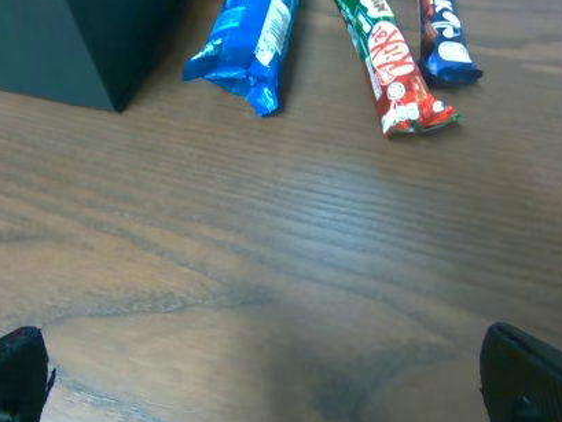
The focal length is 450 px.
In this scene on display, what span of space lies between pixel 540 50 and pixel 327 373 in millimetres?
238

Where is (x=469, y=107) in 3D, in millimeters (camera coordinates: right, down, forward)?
(106, -58, 256)

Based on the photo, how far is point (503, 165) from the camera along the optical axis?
0.235m

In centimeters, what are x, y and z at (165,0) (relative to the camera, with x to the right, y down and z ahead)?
(-7.5, -13.6, 28.0)

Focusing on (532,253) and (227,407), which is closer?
(227,407)

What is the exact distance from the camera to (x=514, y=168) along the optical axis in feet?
0.771

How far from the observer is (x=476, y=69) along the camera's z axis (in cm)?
24.0

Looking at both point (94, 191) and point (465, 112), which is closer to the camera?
point (94, 191)

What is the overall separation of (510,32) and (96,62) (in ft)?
0.832

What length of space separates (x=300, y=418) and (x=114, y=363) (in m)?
0.079

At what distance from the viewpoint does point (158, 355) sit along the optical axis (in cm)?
18.5

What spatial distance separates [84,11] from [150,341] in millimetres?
156

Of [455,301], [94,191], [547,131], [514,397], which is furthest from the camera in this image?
[547,131]

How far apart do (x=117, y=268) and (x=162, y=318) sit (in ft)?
0.110

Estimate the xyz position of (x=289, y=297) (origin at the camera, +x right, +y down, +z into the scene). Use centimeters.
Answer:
(0.3, 3.8, 19.9)

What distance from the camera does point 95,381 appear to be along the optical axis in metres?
0.179

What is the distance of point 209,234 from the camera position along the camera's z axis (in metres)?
0.214

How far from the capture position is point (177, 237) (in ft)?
0.697

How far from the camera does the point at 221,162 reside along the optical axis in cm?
23.5

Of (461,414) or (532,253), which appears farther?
(532,253)

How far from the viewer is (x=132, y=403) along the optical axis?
0.176 m

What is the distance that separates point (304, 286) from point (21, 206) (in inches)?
5.84

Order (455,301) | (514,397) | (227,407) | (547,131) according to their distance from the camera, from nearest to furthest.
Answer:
(514,397) → (227,407) → (455,301) → (547,131)
